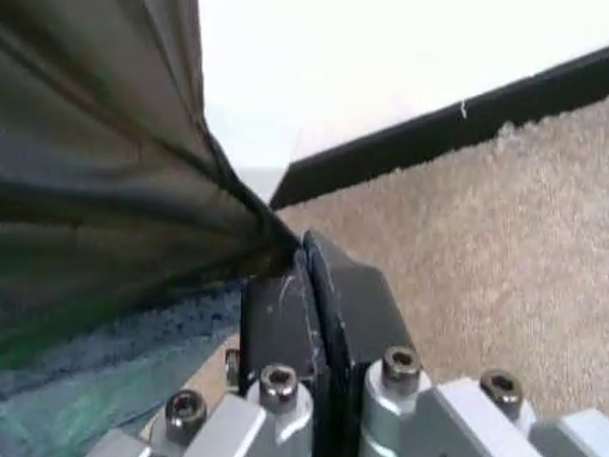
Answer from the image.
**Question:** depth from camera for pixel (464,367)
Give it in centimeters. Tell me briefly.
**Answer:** Pixel (464,367) sits 47.5 centimeters from the camera.

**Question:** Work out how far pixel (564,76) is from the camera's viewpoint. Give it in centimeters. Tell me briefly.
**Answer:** Pixel (564,76) has a depth from the camera of 56.8 centimeters.

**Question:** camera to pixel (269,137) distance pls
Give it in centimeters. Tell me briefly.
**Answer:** The depth of pixel (269,137) is 59.6 centimeters.

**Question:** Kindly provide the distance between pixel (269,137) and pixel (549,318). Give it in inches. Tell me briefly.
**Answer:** Straight-line distance, pixel (269,137) to pixel (549,318): 13.7 inches.

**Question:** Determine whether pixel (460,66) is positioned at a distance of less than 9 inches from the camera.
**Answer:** no

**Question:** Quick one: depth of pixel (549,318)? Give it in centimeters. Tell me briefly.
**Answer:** Along the camera's viewing axis, pixel (549,318) is 47.6 centimeters out.

